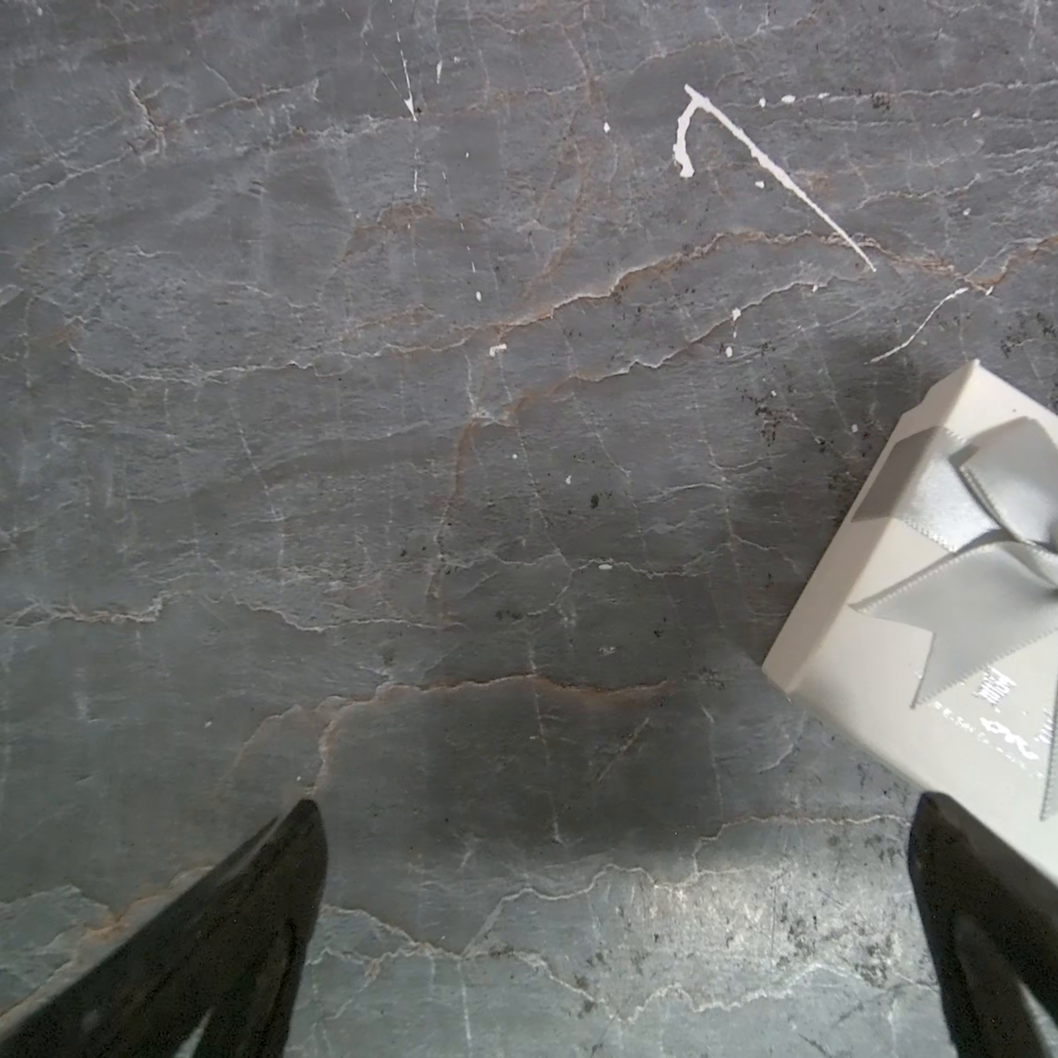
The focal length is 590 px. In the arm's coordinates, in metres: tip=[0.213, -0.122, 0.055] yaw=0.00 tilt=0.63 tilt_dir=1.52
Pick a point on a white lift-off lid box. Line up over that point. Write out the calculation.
White lift-off lid box: at (970, 743)
Spot straight below the gripper: (612, 765)
Offset right in the image ≈ 0.067 m
Offset up in the image ≈ 0.011 m
Image right, in the arm's axes = (cos(yaw), sin(yaw)) = (cos(0.00), sin(0.00)) = (1.000, 0.000)
Image up, in the arm's axes = (-sin(yaw), cos(yaw)) = (0.000, 1.000)
Move = offset right * image right + offset up * image up = 0.067 * (1.000, 0.000) + 0.011 * (0.000, 1.000) = (0.067, 0.011) m
Goal = tip + move = (0.213, -0.122) + (0.067, 0.011) = (0.280, -0.111) m
Distance to move = sqrt(0.067^2 + 0.011^2) = 0.068 m
Already lined up (within 0.02 m)? 0.068 >= 0.02, so no
